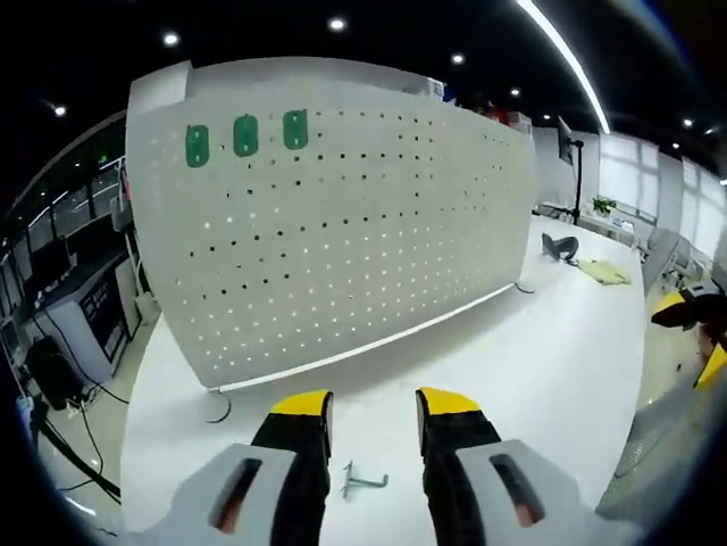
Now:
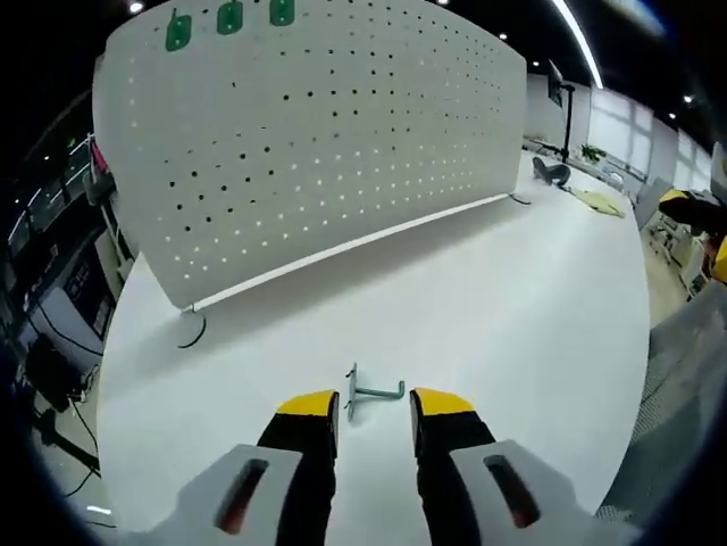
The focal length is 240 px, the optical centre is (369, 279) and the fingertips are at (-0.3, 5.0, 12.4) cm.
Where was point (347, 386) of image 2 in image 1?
[345, 474]
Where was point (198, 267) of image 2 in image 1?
[222, 353]
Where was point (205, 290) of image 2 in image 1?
[229, 376]
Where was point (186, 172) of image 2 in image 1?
[210, 268]
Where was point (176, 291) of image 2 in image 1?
[203, 372]
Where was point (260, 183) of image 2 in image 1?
[277, 286]
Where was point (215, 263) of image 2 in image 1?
[237, 349]
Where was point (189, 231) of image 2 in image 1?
[212, 317]
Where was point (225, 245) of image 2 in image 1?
[245, 333]
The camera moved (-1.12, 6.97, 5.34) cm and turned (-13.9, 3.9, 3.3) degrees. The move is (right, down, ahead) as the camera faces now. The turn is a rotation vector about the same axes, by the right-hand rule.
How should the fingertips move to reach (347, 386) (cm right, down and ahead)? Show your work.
In image 1: (345, 474)
Lens distortion: too large to triangulate
Depth ≈ 17.6 cm
Right of the camera ≈ -1.7 cm
Down from the camera ≈ 8.4 cm
From the fingertips = (right, down, depth) − fingertips = (-1.7, 8.4, 17.6) − (-0.3, 5.0, 12.4) = (-1.4, 3.4, 5.2) cm
Between the fingers? no
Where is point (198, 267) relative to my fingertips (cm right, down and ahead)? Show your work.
In image 1: (222, 353)
Lens distortion: too large to triangulate
Depth ≈ 21.8 cm
Right of the camera ≈ -19.1 cm
Down from the camera ≈ -1.2 cm
From the fingertips = (right, down, depth) − fingertips = (-19.1, -1.2, 21.8) − (-0.3, 5.0, 12.4) = (-18.8, -6.2, 9.4) cm
Between the fingers? no
